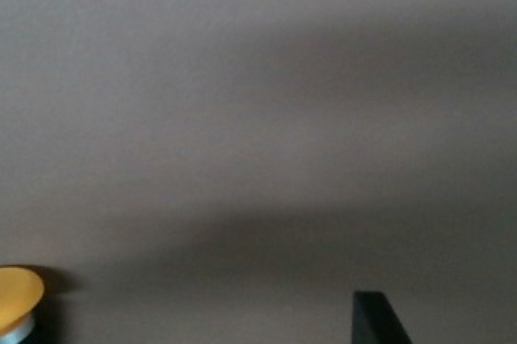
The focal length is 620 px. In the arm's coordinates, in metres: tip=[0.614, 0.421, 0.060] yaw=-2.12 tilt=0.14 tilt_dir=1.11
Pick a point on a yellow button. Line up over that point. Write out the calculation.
Yellow button: pixel (15, 286)
Spot straight below the gripper: (210, 223)
Error right in the image ≈ -0.070 m
Error up in the image ≈ -0.020 m
Image right, in the arm's axes = (cos(yaw), sin(yaw)) = (cos(-2.12), sin(-2.12)) = (-0.522, -0.853)
Image up, in the arm's axes = (-sin(yaw), cos(yaw)) = (0.853, -0.522)
Move = error right * image right + error up * image up = -0.070 * (-0.522, -0.853) + (-0.020) * (0.853, -0.522) = (0.019, 0.070) m
New position = tip + move = (0.614, 0.421) + (0.019, 0.070) = (0.633, 0.491) m
Length of the move = sqrt(0.019^2 + 0.070^2) = 0.073 m
Already lined up (within 0.02 m)? 0.073 >= 0.02, so no
